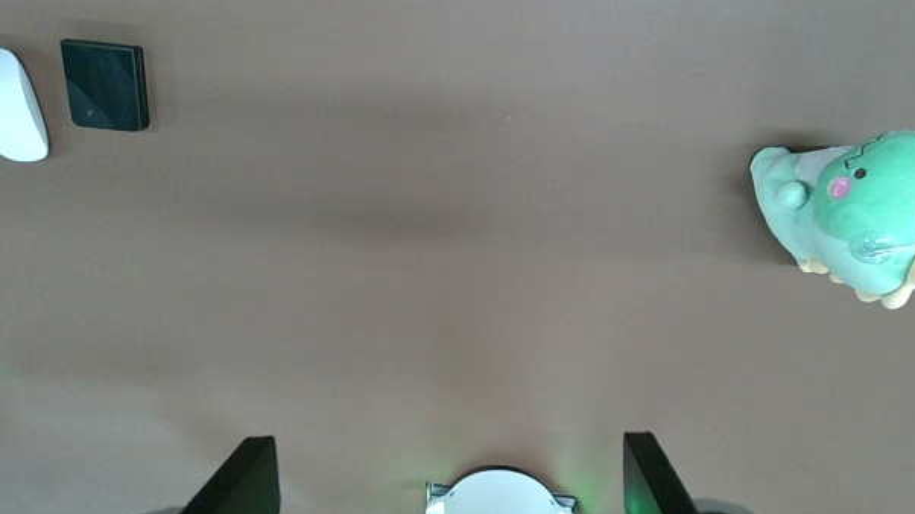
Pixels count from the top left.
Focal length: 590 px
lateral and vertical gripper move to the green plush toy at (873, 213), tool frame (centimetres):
29.0 to the right, 4.2 up
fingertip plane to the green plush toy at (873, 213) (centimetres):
26.1
